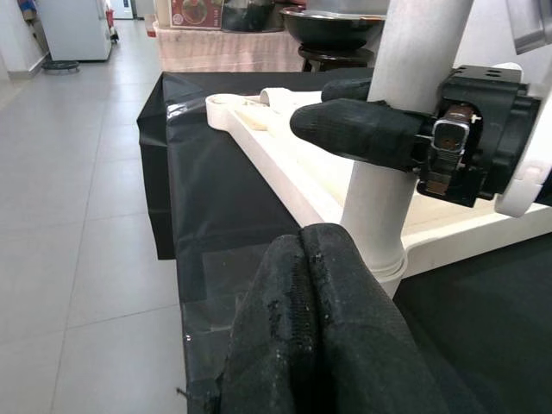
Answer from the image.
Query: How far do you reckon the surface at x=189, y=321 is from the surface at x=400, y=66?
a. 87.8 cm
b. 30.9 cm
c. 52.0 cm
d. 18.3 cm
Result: d.
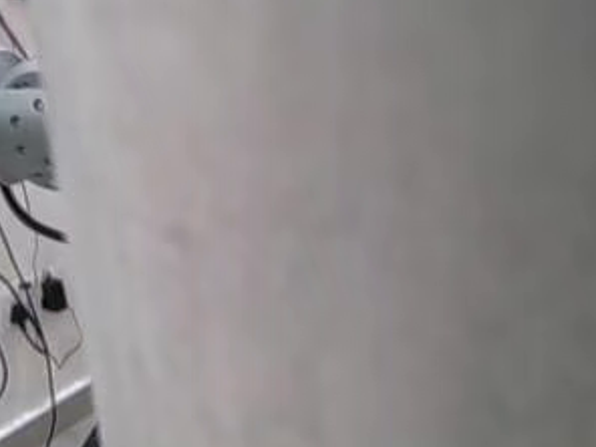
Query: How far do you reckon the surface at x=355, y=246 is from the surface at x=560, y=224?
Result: 1.4 cm
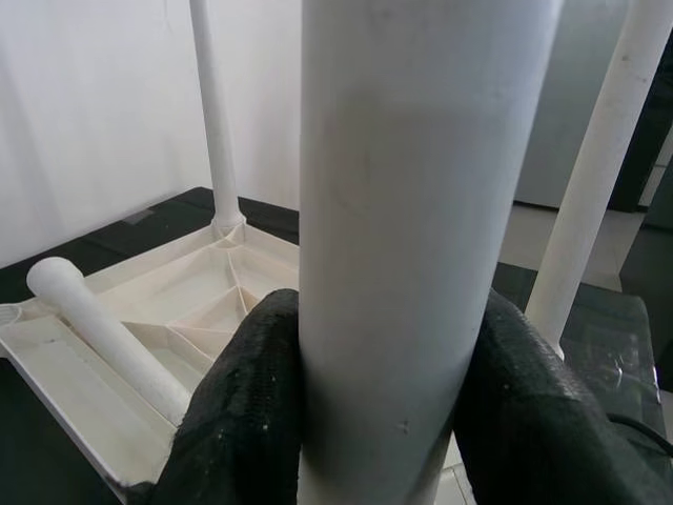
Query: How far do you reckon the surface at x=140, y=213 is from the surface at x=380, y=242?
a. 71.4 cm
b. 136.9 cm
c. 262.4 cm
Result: a.
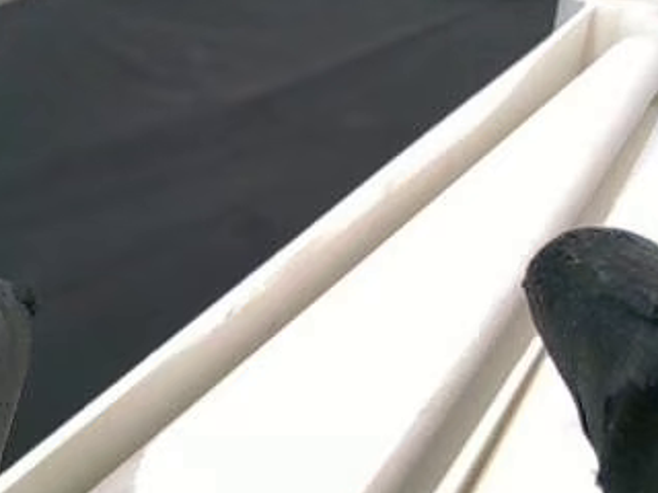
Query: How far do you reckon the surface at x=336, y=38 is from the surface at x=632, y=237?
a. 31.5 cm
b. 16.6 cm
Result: a.
